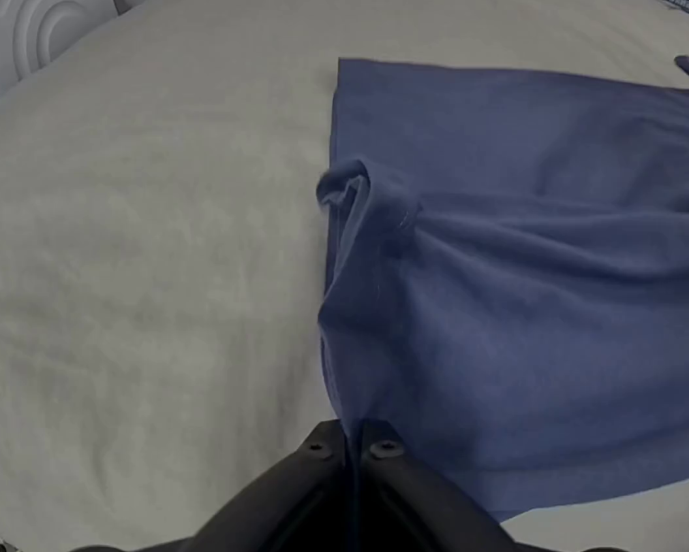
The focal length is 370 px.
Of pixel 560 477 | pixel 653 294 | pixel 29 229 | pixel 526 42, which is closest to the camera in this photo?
pixel 560 477

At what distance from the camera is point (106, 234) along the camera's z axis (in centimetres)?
19.1

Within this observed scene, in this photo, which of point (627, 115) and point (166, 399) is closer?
point (166, 399)

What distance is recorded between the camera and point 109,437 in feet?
0.407

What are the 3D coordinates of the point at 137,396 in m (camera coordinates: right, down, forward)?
(-0.086, 0.051, 0.135)

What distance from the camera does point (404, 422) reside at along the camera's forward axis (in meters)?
0.133

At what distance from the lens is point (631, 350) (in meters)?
0.137

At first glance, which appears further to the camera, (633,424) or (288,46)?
(288,46)

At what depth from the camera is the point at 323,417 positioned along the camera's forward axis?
132 millimetres

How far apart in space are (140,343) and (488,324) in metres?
0.153

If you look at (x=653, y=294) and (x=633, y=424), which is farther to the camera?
(x=653, y=294)

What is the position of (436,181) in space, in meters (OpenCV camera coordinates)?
(0.049, -0.051, 0.192)

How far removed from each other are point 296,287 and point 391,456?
9.1 centimetres

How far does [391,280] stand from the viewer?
0.160 metres

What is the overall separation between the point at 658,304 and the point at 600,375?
0.060 metres

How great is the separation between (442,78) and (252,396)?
265 mm

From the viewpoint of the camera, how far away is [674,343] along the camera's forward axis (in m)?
0.135

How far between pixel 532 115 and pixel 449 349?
0.189 m

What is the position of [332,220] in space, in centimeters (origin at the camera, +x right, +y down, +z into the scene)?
(-0.6, -2.7, 17.7)

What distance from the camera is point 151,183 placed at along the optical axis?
0.214 metres

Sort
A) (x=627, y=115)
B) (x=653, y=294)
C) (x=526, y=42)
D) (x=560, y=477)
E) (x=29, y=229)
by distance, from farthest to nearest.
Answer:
(x=526, y=42) > (x=627, y=115) > (x=29, y=229) > (x=653, y=294) > (x=560, y=477)

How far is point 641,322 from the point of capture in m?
0.143
